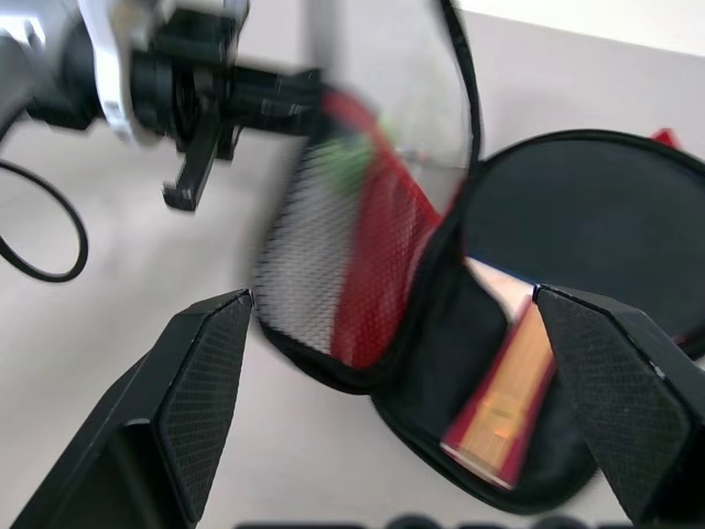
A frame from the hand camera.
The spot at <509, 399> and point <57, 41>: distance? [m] 0.268 m
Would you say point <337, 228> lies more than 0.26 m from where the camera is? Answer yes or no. no
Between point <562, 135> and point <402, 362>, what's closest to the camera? point <402, 362>
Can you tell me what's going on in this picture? An open black case with mesh and red parts lies on a pale surface, with black gripper fingers in the foreground and another robot gripper at its edge.
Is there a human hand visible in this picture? No, there is no human hand visible.
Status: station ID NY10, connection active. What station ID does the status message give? The station ID is NY10.
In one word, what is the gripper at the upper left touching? Case
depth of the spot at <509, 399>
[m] 0.223 m
